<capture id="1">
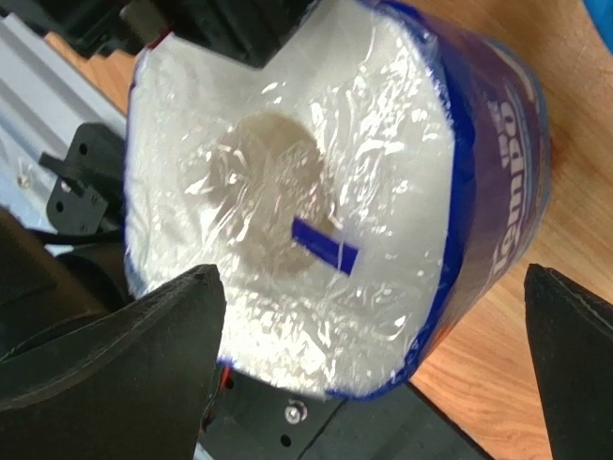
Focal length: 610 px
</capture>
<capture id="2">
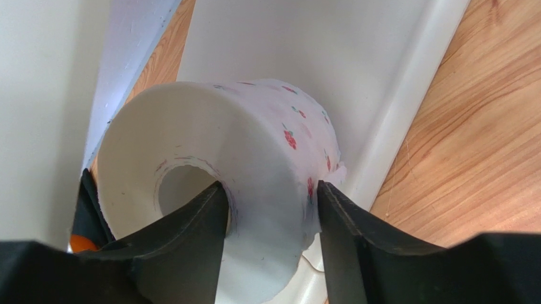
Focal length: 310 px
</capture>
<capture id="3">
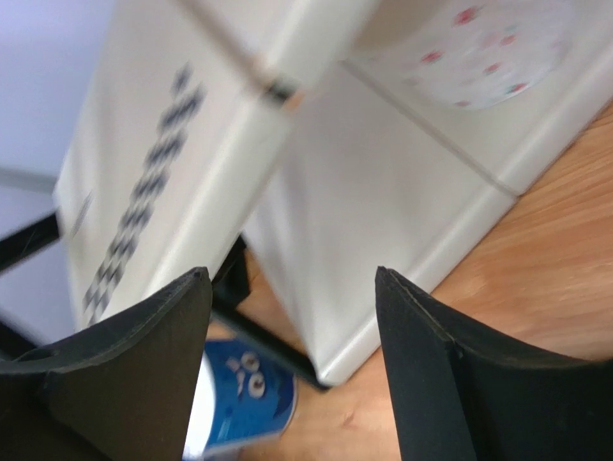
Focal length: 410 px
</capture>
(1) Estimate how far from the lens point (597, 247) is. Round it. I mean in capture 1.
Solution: 8 inches
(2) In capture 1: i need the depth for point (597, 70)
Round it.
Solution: 8 inches
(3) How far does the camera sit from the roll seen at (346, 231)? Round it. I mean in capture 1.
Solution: 6 inches
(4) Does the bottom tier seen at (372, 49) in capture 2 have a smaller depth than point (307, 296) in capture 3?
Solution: Yep
